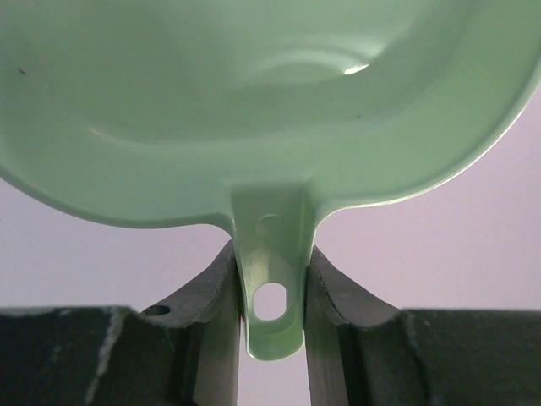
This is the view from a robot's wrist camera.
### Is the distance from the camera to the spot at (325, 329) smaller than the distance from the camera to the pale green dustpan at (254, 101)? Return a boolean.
true

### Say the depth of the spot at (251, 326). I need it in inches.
roughly 4.8in

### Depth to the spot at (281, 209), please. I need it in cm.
roughly 10.1cm

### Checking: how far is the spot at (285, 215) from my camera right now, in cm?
roughly 10.3cm

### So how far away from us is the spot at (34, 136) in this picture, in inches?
roughly 3.2in

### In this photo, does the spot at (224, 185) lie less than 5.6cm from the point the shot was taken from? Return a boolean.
false

